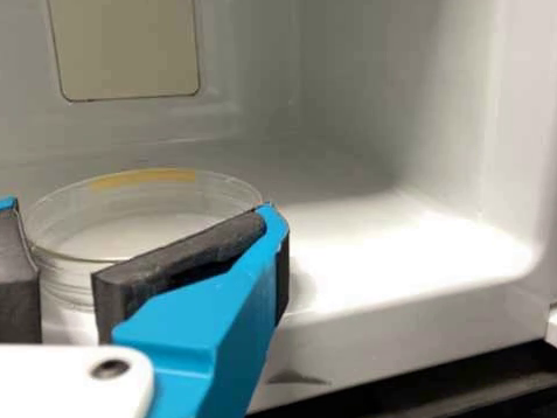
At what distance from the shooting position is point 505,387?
0.711 ft

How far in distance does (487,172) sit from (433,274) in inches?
2.16

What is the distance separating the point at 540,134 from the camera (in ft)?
0.630

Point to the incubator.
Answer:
(405, 77)

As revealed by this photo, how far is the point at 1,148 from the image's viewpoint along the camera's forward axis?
0.408 metres

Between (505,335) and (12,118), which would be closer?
(505,335)

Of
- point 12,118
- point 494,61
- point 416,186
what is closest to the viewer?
point 494,61

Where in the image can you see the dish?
(138, 210)

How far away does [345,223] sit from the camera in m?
0.263

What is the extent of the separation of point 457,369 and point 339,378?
0.057 meters

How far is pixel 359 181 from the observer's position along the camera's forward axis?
0.322 metres

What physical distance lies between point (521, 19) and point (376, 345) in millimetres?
132

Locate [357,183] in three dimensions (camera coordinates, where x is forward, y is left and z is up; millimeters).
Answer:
(318, -48, 15)

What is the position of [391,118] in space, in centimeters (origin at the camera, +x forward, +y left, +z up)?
(31.1, -6.8, 5.4)

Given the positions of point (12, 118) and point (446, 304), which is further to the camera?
point (12, 118)

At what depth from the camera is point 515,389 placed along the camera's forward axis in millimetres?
216

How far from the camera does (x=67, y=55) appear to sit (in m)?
0.396

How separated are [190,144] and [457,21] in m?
0.257

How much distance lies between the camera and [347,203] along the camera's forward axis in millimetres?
289
